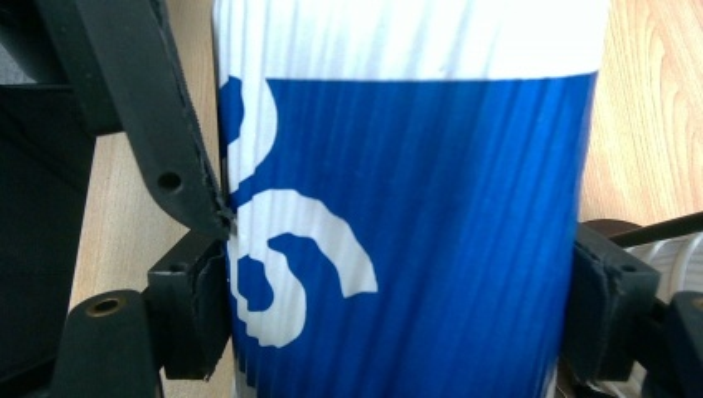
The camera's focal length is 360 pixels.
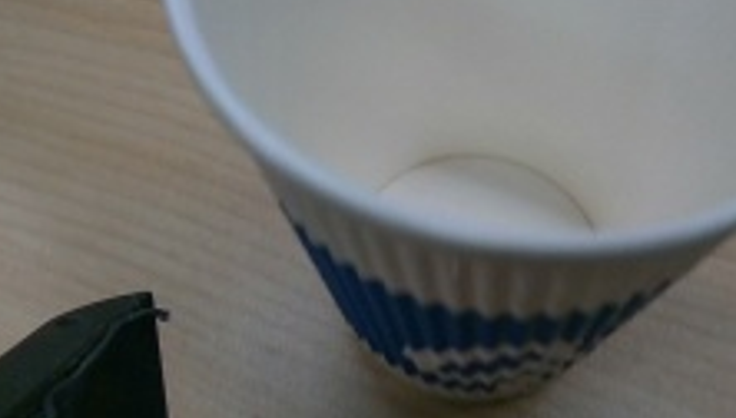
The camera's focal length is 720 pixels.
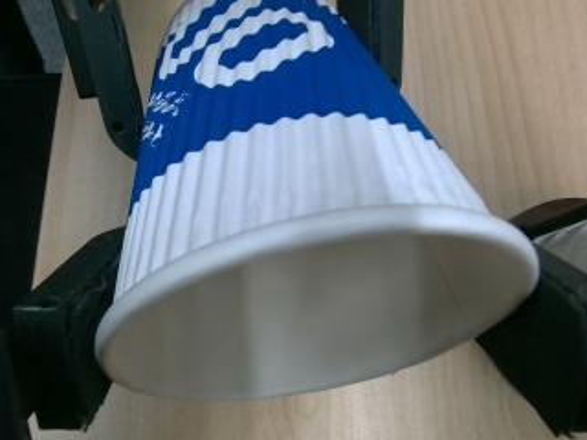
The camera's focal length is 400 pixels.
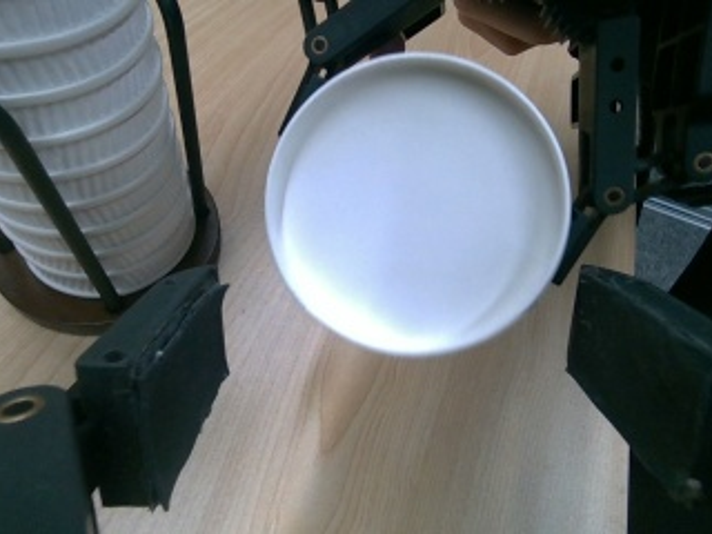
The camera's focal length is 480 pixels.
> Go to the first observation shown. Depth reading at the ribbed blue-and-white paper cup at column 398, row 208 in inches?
about 2.0 inches
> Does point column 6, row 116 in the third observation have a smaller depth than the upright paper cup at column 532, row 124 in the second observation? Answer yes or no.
no
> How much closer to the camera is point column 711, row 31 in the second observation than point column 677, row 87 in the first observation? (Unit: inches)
5.3 inches
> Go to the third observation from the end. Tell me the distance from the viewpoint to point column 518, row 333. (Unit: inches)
about 3.6 inches
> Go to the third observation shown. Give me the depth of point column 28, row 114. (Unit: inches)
about 10.8 inches
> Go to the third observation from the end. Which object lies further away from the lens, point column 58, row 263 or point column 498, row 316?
point column 58, row 263
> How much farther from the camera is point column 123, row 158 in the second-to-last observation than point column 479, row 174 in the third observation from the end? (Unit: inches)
1.3 inches
